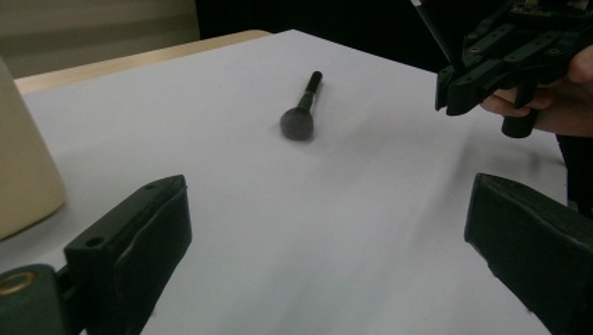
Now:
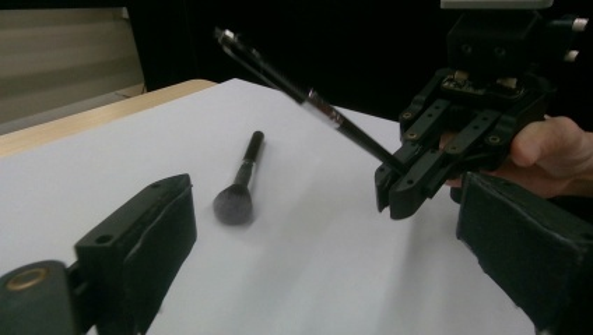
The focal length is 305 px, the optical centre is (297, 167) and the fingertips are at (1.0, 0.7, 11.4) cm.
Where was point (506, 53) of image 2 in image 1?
out of view
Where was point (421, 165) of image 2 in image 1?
[480, 69]
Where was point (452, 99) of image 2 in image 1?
[518, 24]
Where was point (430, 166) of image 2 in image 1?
[488, 69]
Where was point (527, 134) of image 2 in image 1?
[589, 52]
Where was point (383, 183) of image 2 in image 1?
[445, 81]
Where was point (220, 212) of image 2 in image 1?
[286, 126]
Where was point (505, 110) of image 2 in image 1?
[570, 29]
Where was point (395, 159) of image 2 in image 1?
[459, 60]
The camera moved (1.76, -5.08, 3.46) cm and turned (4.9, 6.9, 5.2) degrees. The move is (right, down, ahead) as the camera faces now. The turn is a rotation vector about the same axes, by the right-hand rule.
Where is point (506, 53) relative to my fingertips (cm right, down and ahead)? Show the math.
In image 1: out of view, so can't triangulate
Estimated depth: about 17.1 cm
Right of the camera: about 11.9 cm
Down from the camera: about -6.5 cm
Offset = (right, down, depth) - fingertips = (11.9, -6.5, 17.1) - (1.0, 0.7, 11.4) = (10.9, -7.2, 5.7) cm
Between the fingers? no
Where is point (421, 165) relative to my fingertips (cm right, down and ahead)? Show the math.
In image 1: (480, 69)
Lens distortion: small
Without the rotation = (480, 69) rotated by (-4.9, -6.9, -5.2) degrees = (422, 89)
Shift in y = 89 - 165 = -76 px
Pixels from centre = 89 - 167 = -78 px
Depth = (focal length * move down - pixels from centre * move ahead) / shift = (305 * (-5.08) - (-78) * 3.46) / (-76) = (-1549.4 - (-269.88)) / (-76) = -1279.52 / (-76) = 16.8 cm
Right of the camera = (x - centre x) * depth / focal length = (421 - 297) * 16.8 / 305 = 6.8 cm
Down from the camera = (y - centre y) * depth / focal length = (165 - 167) * 16.8 / 305 = -0.1 cm
Offset = (right, down, depth) - fingertips = (6.8, -0.1, 16.8) - (1.0, 0.7, 11.4) = (5.8, -0.8, 5.4) cm
Between the fingers? no
